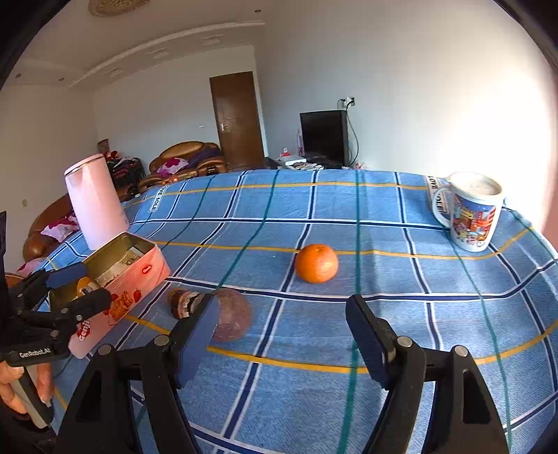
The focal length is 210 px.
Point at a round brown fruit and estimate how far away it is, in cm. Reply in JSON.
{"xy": [234, 316], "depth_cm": 16.2}
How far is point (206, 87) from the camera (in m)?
3.24
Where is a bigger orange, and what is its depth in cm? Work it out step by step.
Location: (316, 263)
Opposite edges: (294, 263), (339, 263)
Size in the image = 339 − 294 = 45 px
Real size ≈ 4.8 cm
Depth = focal length × real size ÷ size in the image = 210 × 4.8 ÷ 45 = 22.4 cm
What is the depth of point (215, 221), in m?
0.39
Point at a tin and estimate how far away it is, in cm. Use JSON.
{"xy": [140, 279], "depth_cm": 22.8}
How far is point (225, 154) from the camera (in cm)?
408.8
